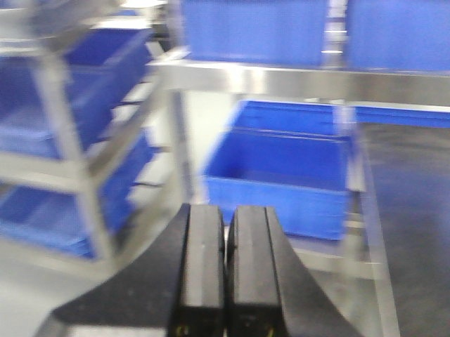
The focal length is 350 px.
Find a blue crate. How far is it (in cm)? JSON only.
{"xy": [280, 31], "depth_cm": 67.0}
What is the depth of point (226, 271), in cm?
8.7
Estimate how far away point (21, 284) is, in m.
1.33
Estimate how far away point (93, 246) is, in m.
1.10
